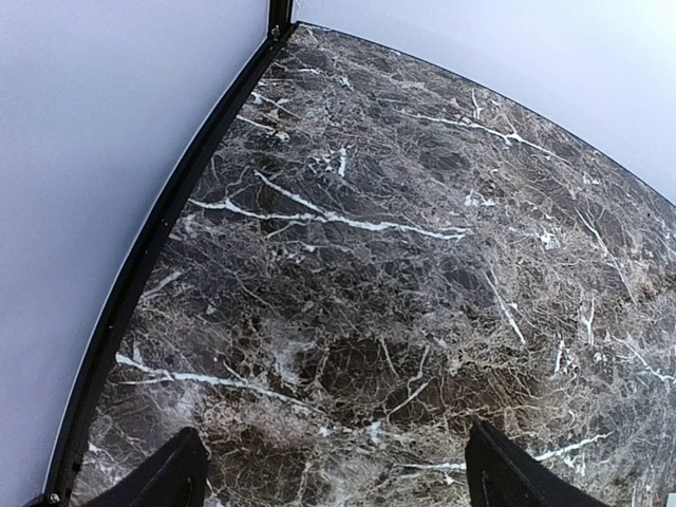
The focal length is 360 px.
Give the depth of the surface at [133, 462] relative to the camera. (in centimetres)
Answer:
23.2 centimetres from the camera.
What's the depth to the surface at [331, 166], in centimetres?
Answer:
About 37.3 centimetres from the camera.
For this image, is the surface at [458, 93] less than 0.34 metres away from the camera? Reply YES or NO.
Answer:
NO.
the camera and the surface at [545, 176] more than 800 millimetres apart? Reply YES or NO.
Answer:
NO.
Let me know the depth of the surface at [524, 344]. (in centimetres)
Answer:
It's 33.0 centimetres away.
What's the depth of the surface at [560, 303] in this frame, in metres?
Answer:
Roughly 0.358 metres from the viewpoint.
